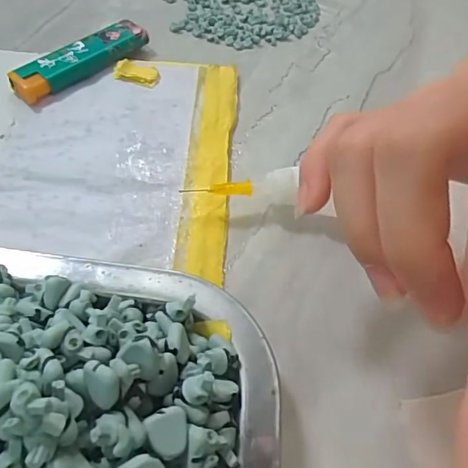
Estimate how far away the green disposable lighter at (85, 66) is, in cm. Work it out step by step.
Edge pixels: (14, 92), (142, 28)
Actual size: about 7.8 cm
Apparent size = sqrt((142 - 14)^2 + (92 - 28)^2) = 143 px
Focal length: about 490 px
Distance from the camera = focal length * actual size / apparent size = 490 * 7.8 / 143 = 26.7 cm
